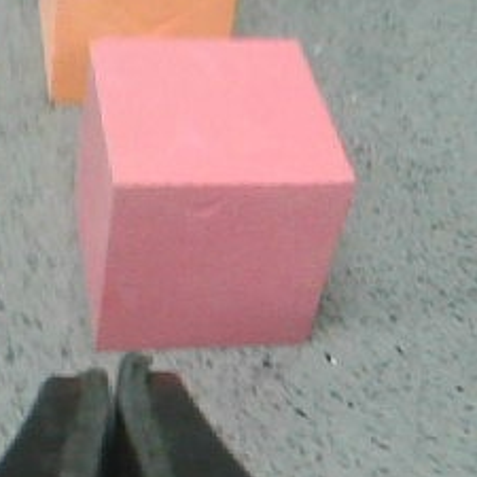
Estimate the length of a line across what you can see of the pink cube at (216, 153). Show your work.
True span ≈ 8.2 cm
Opposite edges: (216, 39), (216, 344)
Apparent span = 344 − 39 = 305 px
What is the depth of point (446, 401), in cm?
27.5
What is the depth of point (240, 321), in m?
0.276
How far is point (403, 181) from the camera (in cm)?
34.1
